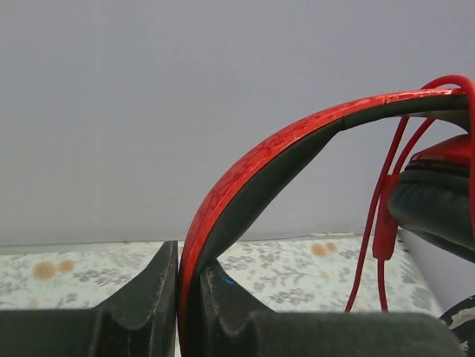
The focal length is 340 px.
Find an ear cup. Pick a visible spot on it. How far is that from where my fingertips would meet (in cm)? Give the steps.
Where the fingertips would meet: pixel (187, 252), depth ≈ 14.9 cm
Ear cup: pixel (429, 199), depth ≈ 12.7 cm
Forward = object depth - fingertip depth = 12.7 - 14.9 = -2.2 cm
Right of the fingertips ≈ 9.1 cm
Down from the fingertips ≈ -2.3 cm
Distance = √(forward² + right² + down²) = √((-2.2)² + 9.1² + (-2.3)²) = 9.6 cm
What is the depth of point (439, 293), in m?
0.828
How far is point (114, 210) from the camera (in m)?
0.656
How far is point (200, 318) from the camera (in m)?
0.112
